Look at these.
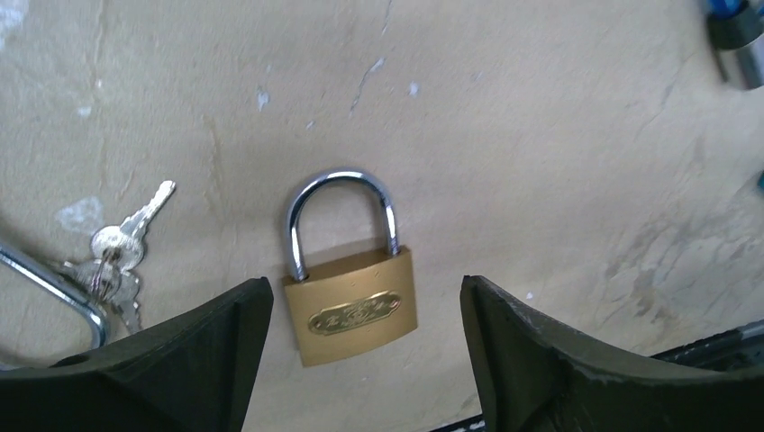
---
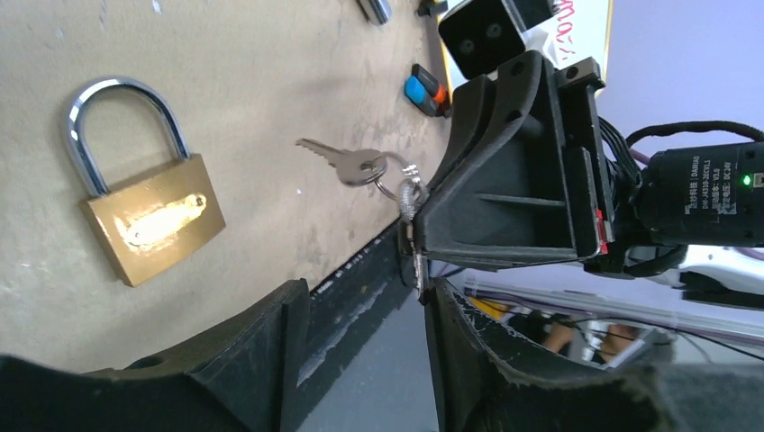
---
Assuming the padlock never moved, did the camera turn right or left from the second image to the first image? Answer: Left.
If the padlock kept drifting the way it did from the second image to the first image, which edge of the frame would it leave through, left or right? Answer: Right.
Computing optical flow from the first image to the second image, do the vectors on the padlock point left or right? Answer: Left.
